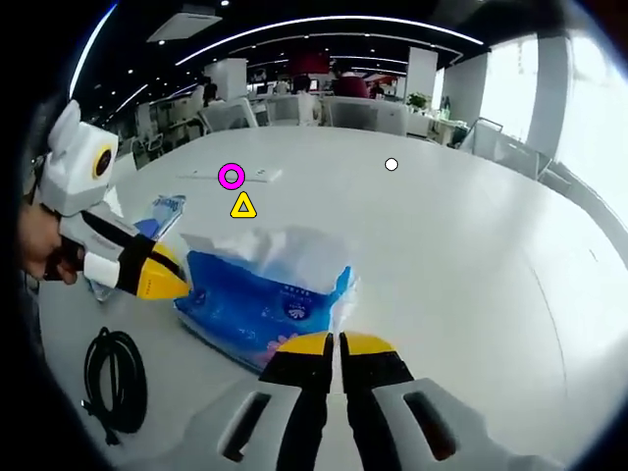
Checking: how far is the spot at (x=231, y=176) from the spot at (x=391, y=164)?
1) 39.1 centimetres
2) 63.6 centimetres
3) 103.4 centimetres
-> 1) 39.1 centimetres
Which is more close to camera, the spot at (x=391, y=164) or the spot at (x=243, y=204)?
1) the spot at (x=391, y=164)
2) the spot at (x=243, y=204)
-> 2) the spot at (x=243, y=204)
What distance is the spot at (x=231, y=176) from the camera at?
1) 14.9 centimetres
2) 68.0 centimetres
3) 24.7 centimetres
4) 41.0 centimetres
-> 4) 41.0 centimetres
